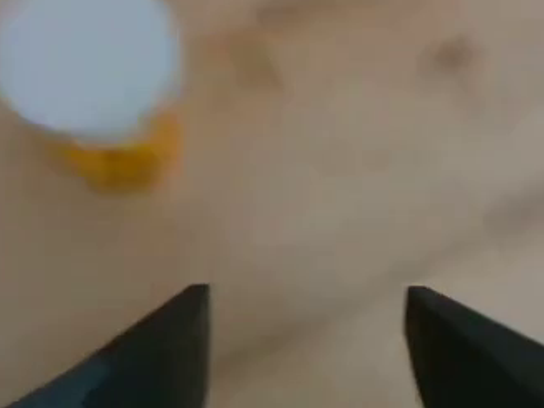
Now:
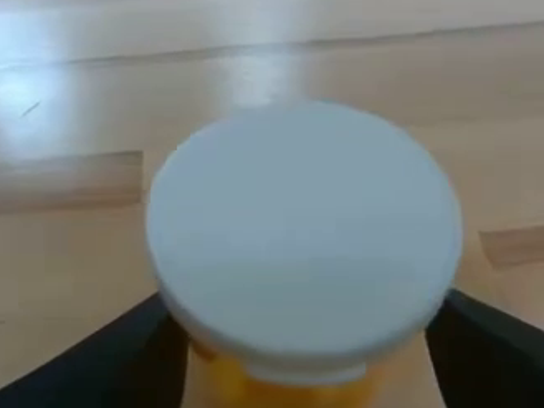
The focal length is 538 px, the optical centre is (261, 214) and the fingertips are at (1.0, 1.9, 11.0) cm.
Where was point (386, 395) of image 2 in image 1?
[189, 147]
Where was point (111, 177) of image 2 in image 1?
out of view
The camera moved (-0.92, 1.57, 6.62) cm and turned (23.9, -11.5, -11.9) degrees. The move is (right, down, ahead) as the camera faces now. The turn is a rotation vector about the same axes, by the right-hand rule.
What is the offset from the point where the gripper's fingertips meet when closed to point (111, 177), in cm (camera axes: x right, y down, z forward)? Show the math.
Match in image 1: out of view, so can't triangulate
Depth: about 17.0 cm
Right of the camera = (x - centre x) * depth / focal length = (111 - 261) * 17.0 / 538 = -4.7 cm
Down from the camera = (y - centre y) * depth / focal length = (177 - 214) * 17.0 / 538 = -1.2 cm
From the fingertips = (right, down, depth) - fingertips = (-4.7, -1.2, 17.0) - (1.0, 1.9, 11.0) = (-5.7, -3.1, 6.0) cm
Between the fingers? no
